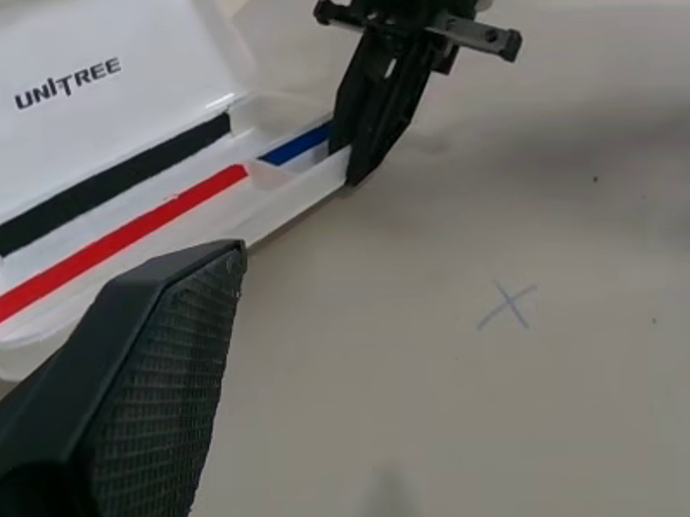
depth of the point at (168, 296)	7.6 cm
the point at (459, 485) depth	19.0 cm
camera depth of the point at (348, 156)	29.9 cm
